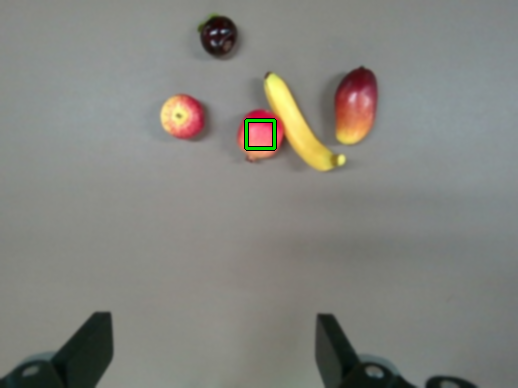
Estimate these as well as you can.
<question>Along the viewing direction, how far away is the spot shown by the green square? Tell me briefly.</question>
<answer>About 0.543 m from the camera.</answer>
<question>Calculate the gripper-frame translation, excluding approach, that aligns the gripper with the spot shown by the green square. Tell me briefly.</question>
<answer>Approximately 0.048 m to the right and 0.133 m up.</answer>
